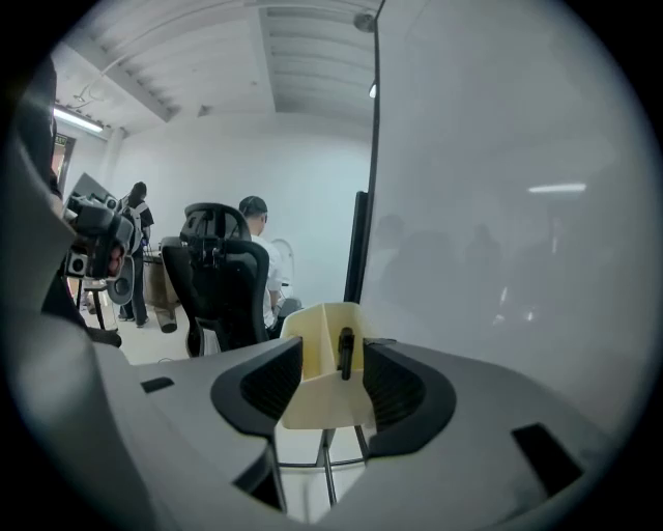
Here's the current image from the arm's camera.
Q1. Is the separation between pixel 237,269 and the camera under 100 cm?
A1. yes

Q2. If I'm looking through this camera, how far away is pixel 309,212?
A2. ~203.6 cm

Q3. Pixel 420,128 and pixel 369,280: how much farther off is the second one?
A3. ~10.9 cm

Q4. I'd like to know the distance between pixel 369,280 and pixel 209,178.
A4. ~264.6 cm

Q5. is pixel 404,238 closer than 8 cm to the camera
A5. no

Q6. Need the farther of pixel 401,220 and pixel 209,178 from the camera.
A6. pixel 209,178

